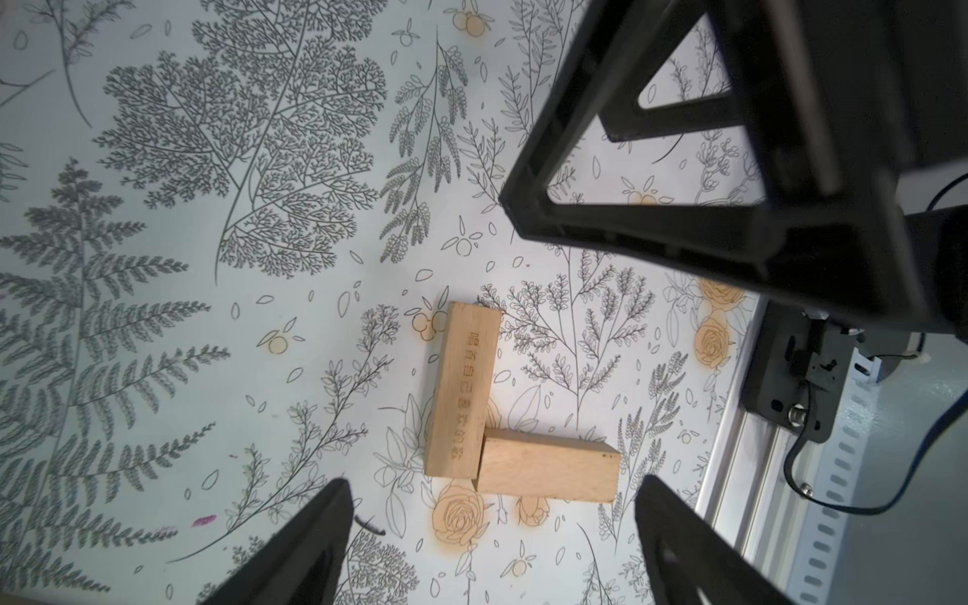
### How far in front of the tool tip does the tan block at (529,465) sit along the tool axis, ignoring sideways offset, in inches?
~2.0 in

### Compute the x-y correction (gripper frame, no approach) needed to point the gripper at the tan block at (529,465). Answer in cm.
right 2.0 cm and down 5.3 cm

